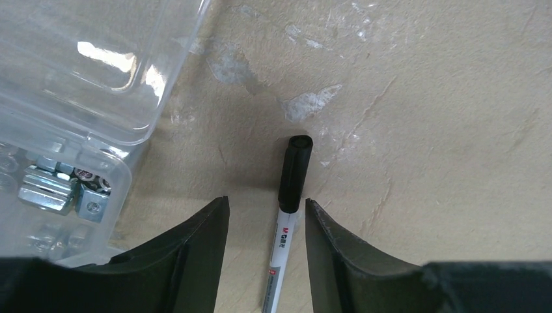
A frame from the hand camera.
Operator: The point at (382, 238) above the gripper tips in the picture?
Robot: no
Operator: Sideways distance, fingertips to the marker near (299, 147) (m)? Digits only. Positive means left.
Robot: -0.017
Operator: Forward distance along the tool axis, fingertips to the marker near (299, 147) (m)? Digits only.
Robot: 0.013
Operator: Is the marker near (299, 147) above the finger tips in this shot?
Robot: yes
